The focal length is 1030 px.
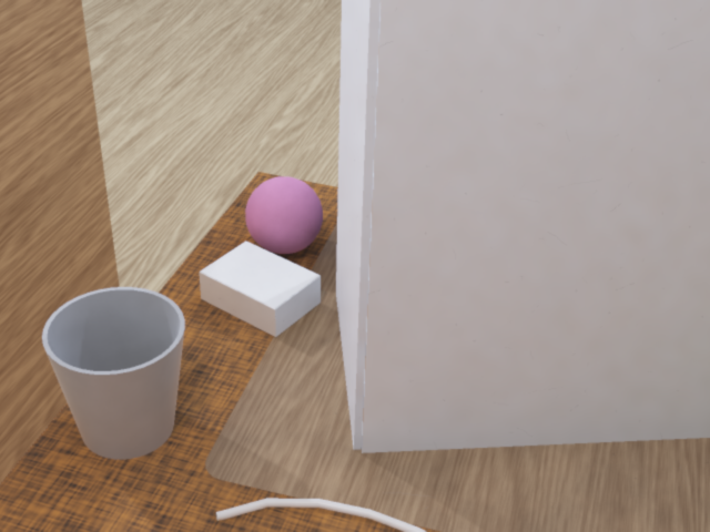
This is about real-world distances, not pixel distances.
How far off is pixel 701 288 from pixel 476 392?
159mm

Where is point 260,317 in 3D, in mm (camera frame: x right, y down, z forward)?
(-74, 40, 807)

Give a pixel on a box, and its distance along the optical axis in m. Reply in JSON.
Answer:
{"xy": [260, 288], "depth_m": 0.811}

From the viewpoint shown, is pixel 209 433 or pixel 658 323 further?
pixel 209 433

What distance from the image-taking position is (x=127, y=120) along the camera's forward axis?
2871 millimetres

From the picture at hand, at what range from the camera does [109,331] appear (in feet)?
2.358

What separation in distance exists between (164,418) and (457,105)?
296 millimetres

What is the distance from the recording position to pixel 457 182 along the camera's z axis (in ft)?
1.927

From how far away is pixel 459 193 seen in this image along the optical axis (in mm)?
592

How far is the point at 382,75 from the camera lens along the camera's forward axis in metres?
0.545

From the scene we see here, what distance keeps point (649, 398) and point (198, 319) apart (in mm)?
352

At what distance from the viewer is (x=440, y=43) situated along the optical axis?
0.537m

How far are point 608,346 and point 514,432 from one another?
0.093m

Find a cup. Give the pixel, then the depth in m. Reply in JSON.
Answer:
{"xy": [113, 343], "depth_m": 0.724}

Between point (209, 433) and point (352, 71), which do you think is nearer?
point (352, 71)

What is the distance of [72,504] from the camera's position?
665 mm

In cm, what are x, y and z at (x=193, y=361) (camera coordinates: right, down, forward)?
(-12.2, 7.3, 78.1)

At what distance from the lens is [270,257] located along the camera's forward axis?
84.6 centimetres

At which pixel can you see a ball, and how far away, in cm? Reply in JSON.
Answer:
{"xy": [284, 215], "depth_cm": 85.7}
